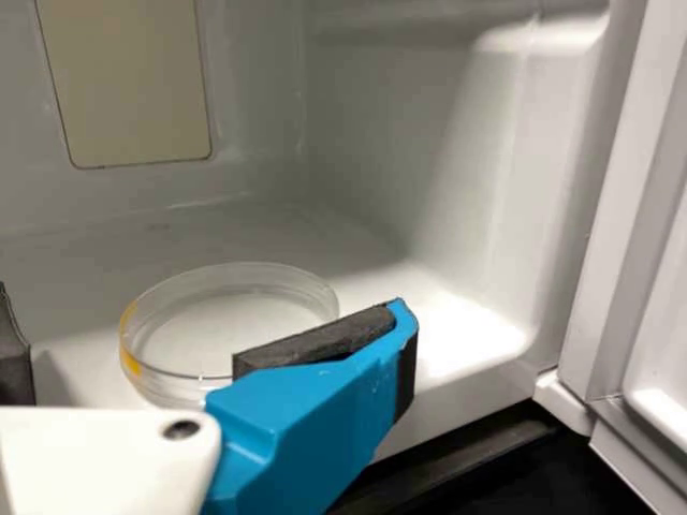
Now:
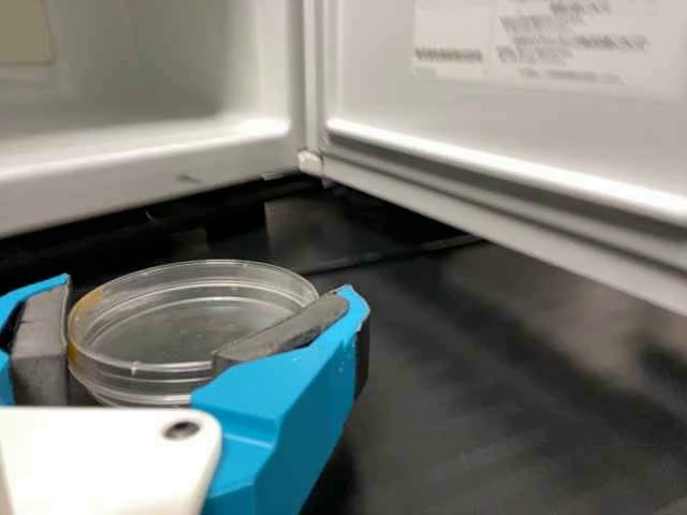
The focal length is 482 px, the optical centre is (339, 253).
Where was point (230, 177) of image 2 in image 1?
[419, 434]
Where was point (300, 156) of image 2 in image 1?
[540, 381]
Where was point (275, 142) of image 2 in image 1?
[503, 365]
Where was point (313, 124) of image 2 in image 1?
[585, 353]
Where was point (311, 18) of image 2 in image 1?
[629, 183]
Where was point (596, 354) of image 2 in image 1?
out of view
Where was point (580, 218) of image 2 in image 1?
out of view
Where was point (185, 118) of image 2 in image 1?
[357, 269]
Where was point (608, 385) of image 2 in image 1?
out of view
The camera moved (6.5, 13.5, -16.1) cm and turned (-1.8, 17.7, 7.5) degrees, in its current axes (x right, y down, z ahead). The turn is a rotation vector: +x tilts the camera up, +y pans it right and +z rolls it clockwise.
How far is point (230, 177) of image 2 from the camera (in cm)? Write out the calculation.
Match in image 1: (419, 434)
Lens distortion: small
With the camera's turn undone = (419, 434) rotated by (1.8, -17.7, -7.5) degrees = (291, 413)
Disparity in y = 413 - 177 = 236 px
Pixels from centre = 413 - 253 = 160 px
Depth = (focal length · move down - pixels from centre · move ahead) / disparity = (482 · 13.5 - 160 · (-16.1)) / 236 = (6507 - (-2576)) / 236 = 9083 / 236 = 38.5 cm
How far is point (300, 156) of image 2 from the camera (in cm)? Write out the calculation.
Match in image 1: (540, 381)
Lens distortion: small
With the camera's turn undone = (540, 381) rotated by (1.8, -17.7, -7.5) degrees = (393, 340)
Disparity in y = 340 - 156 = 184 px
Pixels from centre = 340 - 253 = 87 px
Depth = (focal length · move down - pixels from centre · move ahead) / disparity = (482 · 13.5 - 87 · (-16.1)) / 184 = (6507 - (-1400.7)) / 184 = 7907.7 / 184 = 43.0 cm
